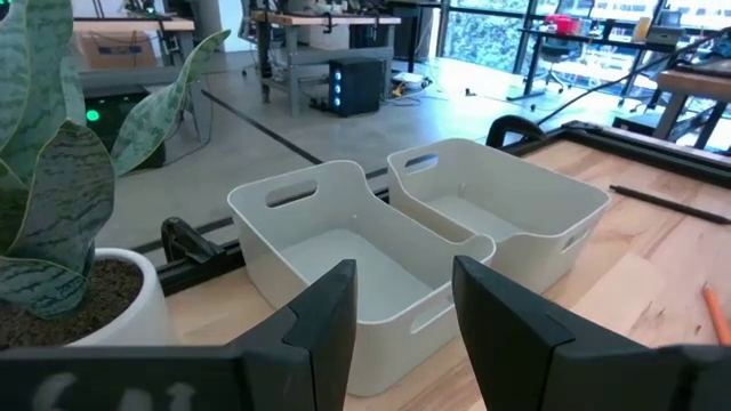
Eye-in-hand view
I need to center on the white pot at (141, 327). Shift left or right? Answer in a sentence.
With the gripper as reference, the white pot at (141, 327) sits to the left.
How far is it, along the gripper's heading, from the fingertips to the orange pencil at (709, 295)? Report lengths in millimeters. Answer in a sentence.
In the gripper's forward direction, the gap from the tips to the orange pencil at (709, 295) measures 210 mm.
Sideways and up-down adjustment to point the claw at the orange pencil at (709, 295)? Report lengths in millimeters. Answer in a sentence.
You point straight at the orange pencil at (709, 295) after moving 319 mm right and 144 mm down.
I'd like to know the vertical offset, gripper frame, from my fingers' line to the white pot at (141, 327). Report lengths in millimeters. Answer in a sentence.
Seen from the wrist camera, the white pot at (141, 327) sits off the gripper axis vertically, at 78 mm down.
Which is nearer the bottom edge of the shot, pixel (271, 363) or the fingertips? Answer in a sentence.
Pixel (271, 363) is closer to the bottom edge than the fingertips.
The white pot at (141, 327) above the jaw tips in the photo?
No.
